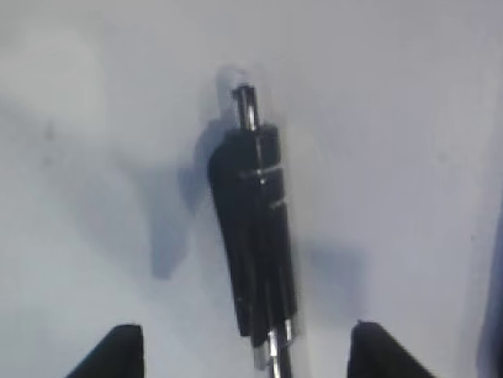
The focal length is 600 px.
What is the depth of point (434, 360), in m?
0.146
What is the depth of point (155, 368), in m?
0.150
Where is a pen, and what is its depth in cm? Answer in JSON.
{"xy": [247, 174], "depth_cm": 12.5}
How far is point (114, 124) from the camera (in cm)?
13.2
